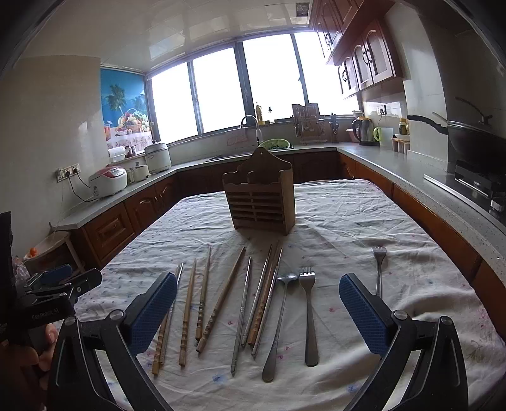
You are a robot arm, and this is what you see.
If rows were numbered upward starting from the bottom edge, which of the spoon @ (278, 326) or the rice cooker @ (109, 182) would be in a lower-numbered row? The spoon.
Is the claim 'the small fork @ (379, 269) is nearer the camera than the rice cooker @ (109, 182)' true? Yes.
To carry the small fork @ (379, 269) over to the spoon @ (278, 326), should the arm head toward the right side of the frame? No.
Suppose a leash fixed at the camera lets a toy go as far as the rice cooker @ (109, 182) at most. Could the toy get to the spoon @ (278, 326)? Yes.
To pan the camera from the spoon @ (278, 326) toward the small fork @ (379, 269), which way should it not turn, right or left? Left.
